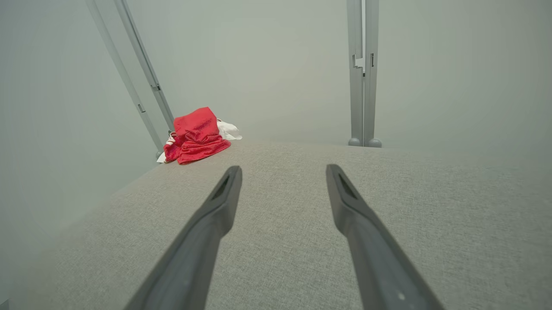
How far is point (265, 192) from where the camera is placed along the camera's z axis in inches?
13.13

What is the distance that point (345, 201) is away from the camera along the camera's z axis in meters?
0.086

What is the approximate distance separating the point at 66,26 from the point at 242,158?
0.756 meters

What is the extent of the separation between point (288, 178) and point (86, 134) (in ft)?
2.581

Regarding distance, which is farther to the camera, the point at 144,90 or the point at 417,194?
the point at 144,90

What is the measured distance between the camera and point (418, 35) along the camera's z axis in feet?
1.692

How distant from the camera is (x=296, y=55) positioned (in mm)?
690

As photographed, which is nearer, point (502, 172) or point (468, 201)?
point (468, 201)

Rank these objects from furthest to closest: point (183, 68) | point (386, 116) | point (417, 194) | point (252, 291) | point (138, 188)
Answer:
point (183, 68) → point (386, 116) → point (138, 188) → point (417, 194) → point (252, 291)

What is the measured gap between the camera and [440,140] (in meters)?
0.603

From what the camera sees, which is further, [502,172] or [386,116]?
[386,116]

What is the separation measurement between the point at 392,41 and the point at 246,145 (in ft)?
1.535

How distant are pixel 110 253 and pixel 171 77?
955 mm

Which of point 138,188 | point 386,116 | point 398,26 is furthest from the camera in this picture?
point 386,116

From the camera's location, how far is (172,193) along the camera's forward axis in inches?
15.33

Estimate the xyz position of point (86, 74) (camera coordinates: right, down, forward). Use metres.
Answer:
(-0.652, -0.275, 0.703)

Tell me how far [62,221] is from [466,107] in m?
1.278

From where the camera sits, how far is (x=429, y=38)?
509 mm

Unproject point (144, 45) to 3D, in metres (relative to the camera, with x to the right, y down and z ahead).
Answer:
(-0.646, -0.539, 1.025)

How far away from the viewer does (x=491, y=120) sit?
52.1 centimetres

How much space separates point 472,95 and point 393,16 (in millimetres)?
282

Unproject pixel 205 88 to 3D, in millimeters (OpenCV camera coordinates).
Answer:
(-322, -304, 967)

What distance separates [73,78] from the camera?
677 mm
